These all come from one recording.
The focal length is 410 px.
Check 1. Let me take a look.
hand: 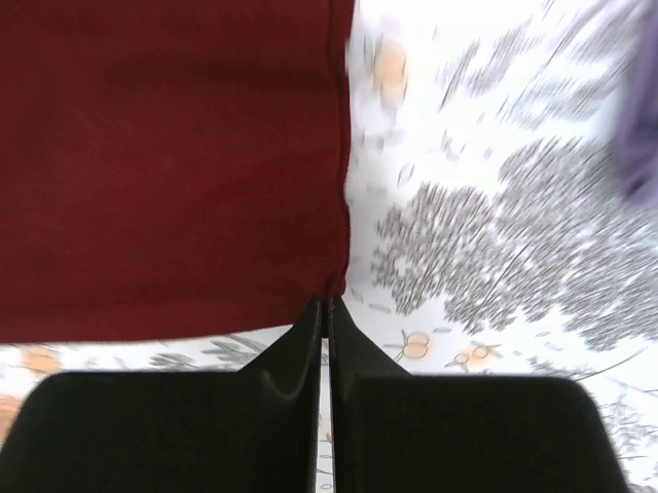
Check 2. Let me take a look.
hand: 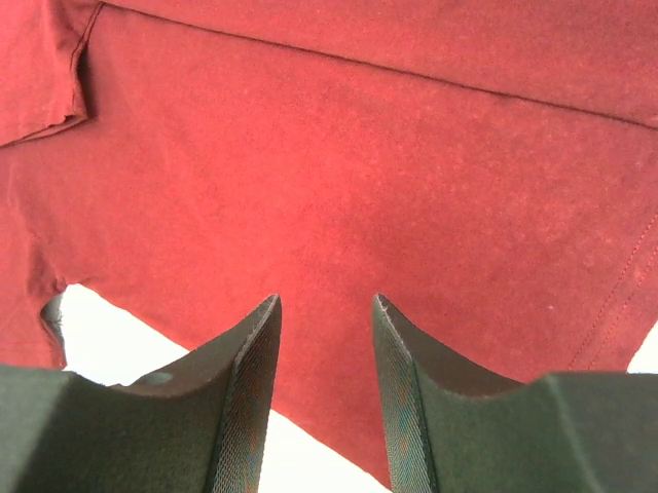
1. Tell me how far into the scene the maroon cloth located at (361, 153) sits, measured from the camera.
8.7 inches
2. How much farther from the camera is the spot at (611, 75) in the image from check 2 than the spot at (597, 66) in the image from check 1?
1.6 inches
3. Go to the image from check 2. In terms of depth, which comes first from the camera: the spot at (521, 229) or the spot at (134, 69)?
the spot at (521, 229)
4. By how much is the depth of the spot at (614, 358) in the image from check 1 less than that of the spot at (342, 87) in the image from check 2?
1.4 inches
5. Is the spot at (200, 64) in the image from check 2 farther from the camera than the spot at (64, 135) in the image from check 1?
yes
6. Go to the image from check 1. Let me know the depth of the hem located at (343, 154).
5.7 inches
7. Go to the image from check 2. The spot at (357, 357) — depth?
9.2 inches
